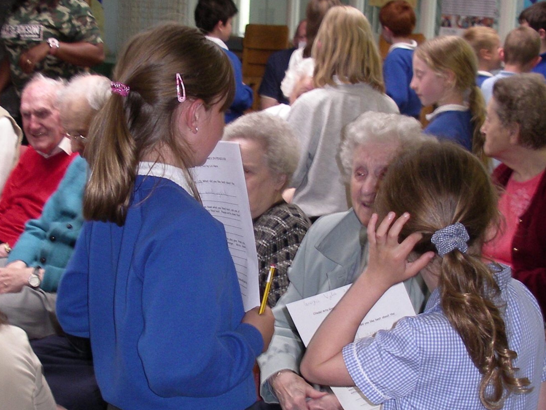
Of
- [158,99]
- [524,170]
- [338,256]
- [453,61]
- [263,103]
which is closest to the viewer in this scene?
[158,99]

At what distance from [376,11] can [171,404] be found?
693cm

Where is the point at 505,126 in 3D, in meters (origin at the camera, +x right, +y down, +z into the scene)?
(0.75, -0.25, 2.35)

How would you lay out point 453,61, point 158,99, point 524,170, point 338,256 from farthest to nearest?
point 453,61
point 524,170
point 338,256
point 158,99

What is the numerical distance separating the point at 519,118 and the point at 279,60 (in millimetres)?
2566

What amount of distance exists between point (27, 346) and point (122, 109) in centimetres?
87

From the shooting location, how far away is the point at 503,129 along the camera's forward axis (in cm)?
235

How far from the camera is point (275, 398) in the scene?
1.82 meters

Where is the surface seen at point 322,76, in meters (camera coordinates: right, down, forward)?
(0.21, -0.55, 3.07)

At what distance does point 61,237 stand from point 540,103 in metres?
1.66

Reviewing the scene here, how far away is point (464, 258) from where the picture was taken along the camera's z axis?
3.95 ft

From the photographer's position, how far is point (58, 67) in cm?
338

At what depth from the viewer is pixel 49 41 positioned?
10.9ft

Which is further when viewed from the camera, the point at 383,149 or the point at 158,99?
the point at 383,149

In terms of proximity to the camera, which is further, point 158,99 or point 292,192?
point 292,192

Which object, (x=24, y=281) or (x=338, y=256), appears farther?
(x=24, y=281)

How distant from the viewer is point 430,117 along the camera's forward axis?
309 centimetres

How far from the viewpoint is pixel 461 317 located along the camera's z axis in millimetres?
1190

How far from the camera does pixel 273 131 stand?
232 centimetres

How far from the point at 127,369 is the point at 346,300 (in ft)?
1.30

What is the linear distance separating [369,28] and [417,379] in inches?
88.0

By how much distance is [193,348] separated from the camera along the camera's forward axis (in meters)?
1.06

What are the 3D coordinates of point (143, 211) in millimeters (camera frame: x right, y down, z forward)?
(-208, 11, 1131)
